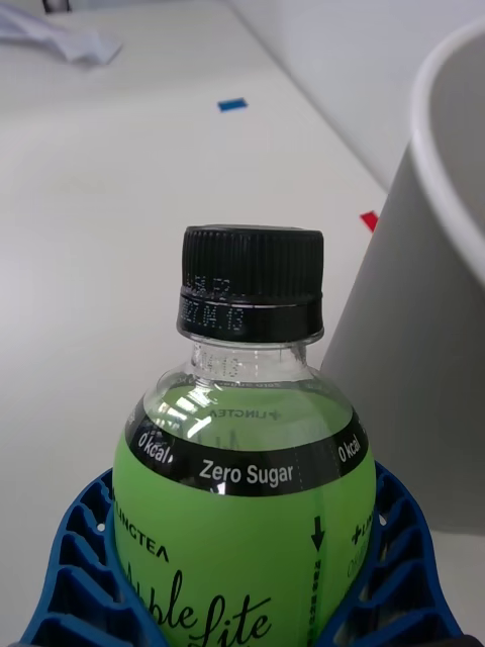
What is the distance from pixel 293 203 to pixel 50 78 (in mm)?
356

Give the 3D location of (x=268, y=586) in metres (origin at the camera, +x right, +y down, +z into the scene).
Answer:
(0.006, 0.054, 0.081)

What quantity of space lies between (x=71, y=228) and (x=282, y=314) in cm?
34.3

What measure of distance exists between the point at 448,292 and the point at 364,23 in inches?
15.27

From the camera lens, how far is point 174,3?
1.964 ft

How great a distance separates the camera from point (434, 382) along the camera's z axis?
5.32 inches

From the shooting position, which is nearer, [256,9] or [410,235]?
[410,235]

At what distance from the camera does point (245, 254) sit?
0.086 metres

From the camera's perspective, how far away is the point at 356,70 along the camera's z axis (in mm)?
409

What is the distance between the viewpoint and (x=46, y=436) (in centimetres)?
28.0

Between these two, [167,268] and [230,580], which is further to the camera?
[167,268]

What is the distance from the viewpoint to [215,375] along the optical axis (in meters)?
0.095

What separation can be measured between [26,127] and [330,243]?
0.362 meters

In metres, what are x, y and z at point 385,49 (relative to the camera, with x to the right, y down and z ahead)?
(0.135, -0.257, 0.366)

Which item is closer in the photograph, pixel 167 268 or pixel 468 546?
pixel 468 546

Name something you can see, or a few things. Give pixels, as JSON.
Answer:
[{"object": "bottle", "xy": [243, 484]}]

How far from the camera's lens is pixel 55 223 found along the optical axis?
0.375m

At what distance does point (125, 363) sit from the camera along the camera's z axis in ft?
1.018
